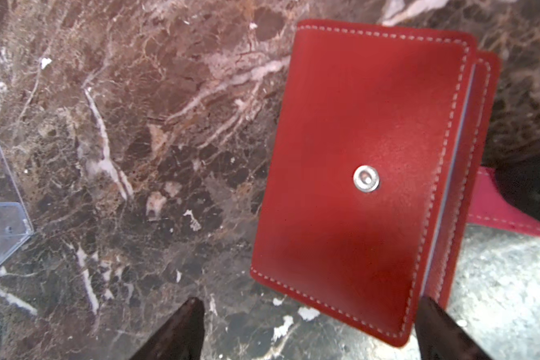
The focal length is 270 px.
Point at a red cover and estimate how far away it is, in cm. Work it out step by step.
Pixel: (380, 92)
Endpoints: (341, 320), (402, 28)
Size in the image = sqrt((402 - 341)^2 + (320 - 28)^2) = 298 px
Physical size: about 10.3 cm
Depth = focal length * physical size / size in the image = 270 * 10.3 / 298 = 9.3 cm
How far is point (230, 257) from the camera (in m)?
0.14
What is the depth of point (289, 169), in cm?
11.0
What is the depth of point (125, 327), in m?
0.16
